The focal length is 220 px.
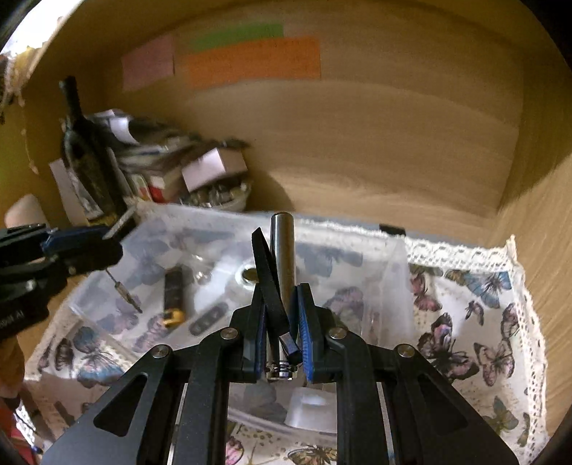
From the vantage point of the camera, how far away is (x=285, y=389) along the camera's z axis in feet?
0.479

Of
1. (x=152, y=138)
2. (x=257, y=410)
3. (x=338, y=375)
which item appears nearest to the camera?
(x=338, y=375)

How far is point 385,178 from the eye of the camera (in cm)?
29.5

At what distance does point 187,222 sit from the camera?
0.244 metres

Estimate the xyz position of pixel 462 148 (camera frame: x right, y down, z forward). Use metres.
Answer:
(0.247, -0.118, 0.225)

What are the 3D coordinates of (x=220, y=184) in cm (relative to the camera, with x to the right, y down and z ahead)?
(-9.2, -6.8, 30.3)

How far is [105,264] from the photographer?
0.104 meters

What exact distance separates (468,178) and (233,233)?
33.6 cm

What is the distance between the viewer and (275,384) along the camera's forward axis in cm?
14.9

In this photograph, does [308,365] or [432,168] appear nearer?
[308,365]

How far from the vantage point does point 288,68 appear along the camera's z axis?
0.783 feet

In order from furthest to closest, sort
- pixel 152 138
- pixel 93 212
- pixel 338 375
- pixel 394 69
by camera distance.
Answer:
pixel 152 138
pixel 93 212
pixel 394 69
pixel 338 375

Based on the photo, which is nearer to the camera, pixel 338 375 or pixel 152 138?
pixel 338 375

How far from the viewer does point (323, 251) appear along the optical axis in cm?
27.0

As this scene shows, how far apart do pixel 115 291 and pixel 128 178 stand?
0.546 ft

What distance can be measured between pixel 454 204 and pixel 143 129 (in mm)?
491

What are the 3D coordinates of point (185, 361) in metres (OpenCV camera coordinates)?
(-0.036, 0.047, 0.065)

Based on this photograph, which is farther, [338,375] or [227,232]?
[227,232]

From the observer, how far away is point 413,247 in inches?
10.24

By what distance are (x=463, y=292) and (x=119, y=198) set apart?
490mm

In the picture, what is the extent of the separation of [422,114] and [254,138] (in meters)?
0.244

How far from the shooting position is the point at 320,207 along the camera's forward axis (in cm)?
35.4

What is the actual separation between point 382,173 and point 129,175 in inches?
14.56
